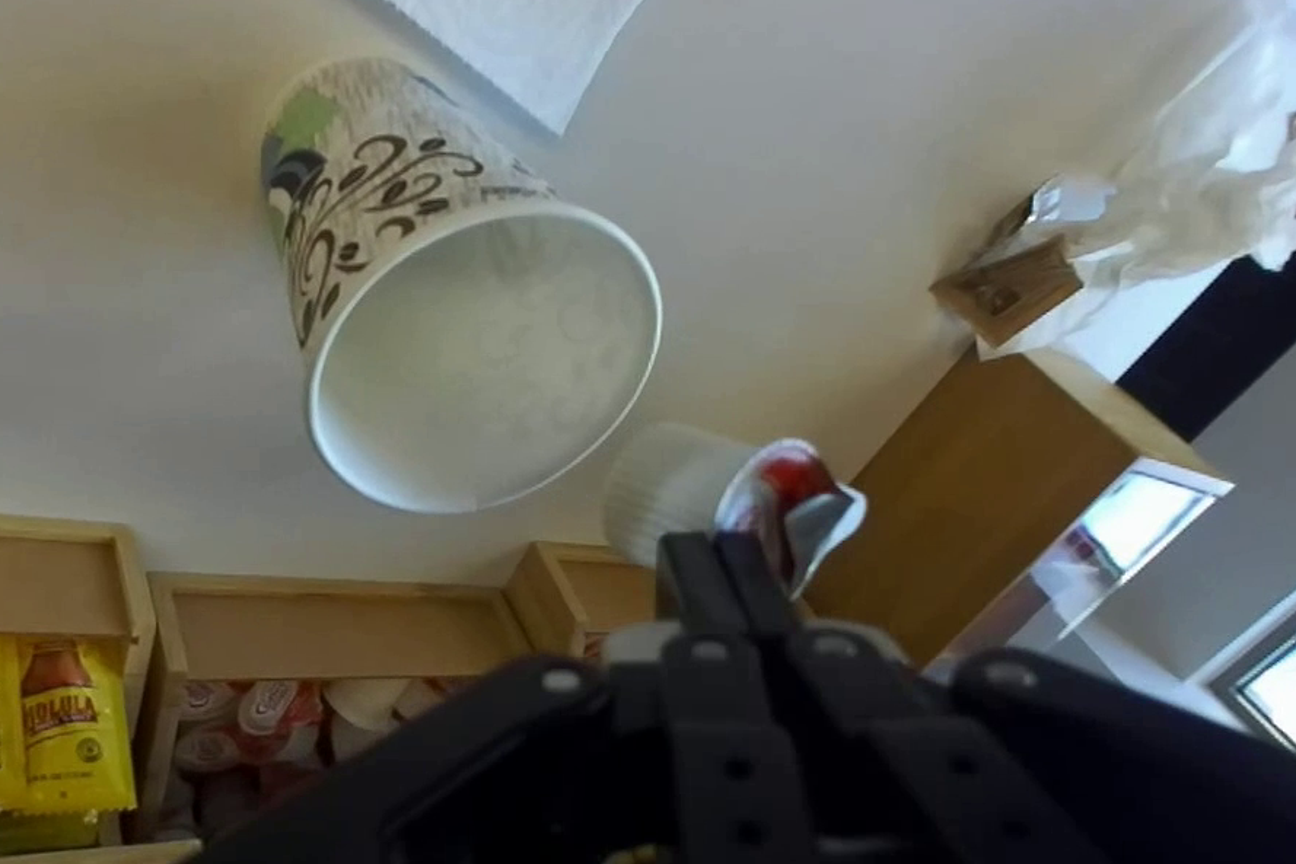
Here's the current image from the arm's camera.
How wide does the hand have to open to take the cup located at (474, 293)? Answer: Approx. 8 centimetres
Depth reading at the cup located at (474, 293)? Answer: Approx. 32 centimetres
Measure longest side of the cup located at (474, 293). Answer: Approx. 12 centimetres
